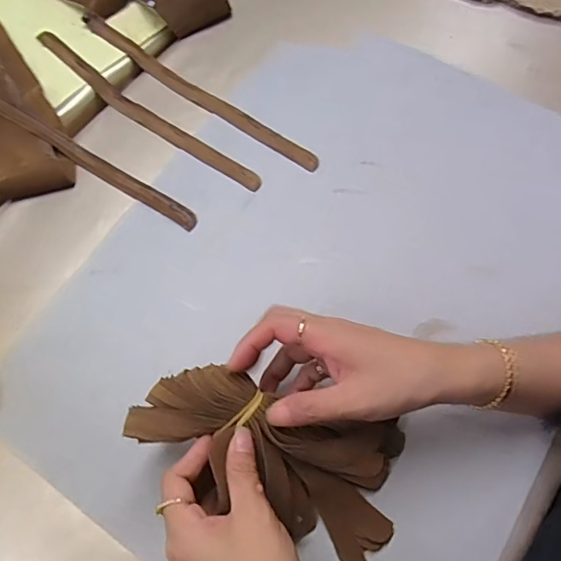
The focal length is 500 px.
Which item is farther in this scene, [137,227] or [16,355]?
[137,227]

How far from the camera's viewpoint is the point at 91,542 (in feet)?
1.228

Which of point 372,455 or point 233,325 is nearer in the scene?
point 372,455

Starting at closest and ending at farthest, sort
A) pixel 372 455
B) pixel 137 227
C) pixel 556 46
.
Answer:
pixel 372 455 < pixel 137 227 < pixel 556 46

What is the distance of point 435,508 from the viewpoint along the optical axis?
1.216 ft

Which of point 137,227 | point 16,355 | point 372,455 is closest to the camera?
point 372,455

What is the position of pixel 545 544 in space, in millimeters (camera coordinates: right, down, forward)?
(185, 185, 357)

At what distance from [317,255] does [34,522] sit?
0.315m

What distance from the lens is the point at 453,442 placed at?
381 millimetres

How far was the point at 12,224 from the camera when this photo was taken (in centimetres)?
45.3

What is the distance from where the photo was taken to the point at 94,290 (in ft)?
1.408

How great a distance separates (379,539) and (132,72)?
503 millimetres

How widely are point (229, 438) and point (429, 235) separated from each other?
0.264 m

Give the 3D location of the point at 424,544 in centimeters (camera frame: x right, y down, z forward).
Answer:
(10.3, 19.0, 36.2)

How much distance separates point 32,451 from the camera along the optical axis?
0.375m

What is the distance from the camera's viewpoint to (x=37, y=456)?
0.374 m

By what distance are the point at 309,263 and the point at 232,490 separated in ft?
0.697

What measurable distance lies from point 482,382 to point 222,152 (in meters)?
0.316

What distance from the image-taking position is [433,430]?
1.257 feet

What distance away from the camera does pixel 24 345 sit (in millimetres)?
410

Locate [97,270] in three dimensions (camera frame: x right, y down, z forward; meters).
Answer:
(-0.165, -0.009, 0.439)

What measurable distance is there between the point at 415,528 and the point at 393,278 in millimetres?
197
